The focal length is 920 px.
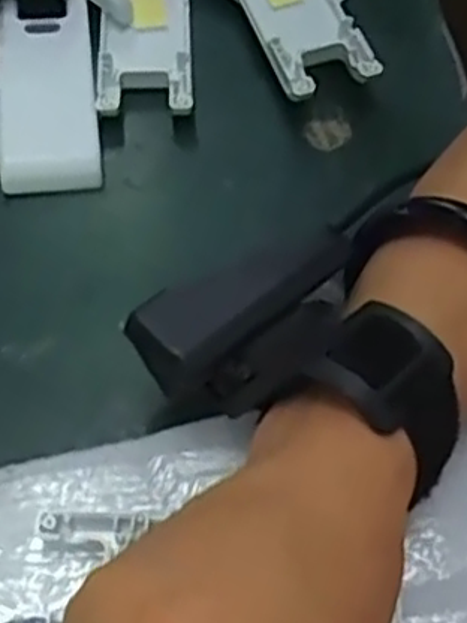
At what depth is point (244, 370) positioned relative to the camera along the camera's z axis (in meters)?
0.271

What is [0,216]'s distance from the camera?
355 millimetres

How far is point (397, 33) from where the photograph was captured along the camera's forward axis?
0.395 m

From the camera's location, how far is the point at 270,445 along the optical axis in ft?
0.819

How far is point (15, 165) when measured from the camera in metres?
0.359

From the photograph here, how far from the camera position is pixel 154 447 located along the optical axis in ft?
0.965

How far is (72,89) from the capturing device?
14.81 inches

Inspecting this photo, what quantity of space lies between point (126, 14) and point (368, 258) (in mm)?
180

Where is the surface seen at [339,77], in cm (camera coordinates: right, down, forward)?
(4.4, -9.8, 37.8)

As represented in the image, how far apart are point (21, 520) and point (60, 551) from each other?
0.017 meters

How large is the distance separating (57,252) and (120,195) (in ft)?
0.115

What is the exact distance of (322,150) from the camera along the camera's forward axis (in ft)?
1.213

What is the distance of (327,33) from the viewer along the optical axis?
384mm

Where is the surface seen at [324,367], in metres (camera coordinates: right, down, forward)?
(0.024, 0.015, 0.246)

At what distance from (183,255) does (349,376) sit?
121 millimetres

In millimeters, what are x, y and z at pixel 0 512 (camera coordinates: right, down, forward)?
(-70, 61, 281)

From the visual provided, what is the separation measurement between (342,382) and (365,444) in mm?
17
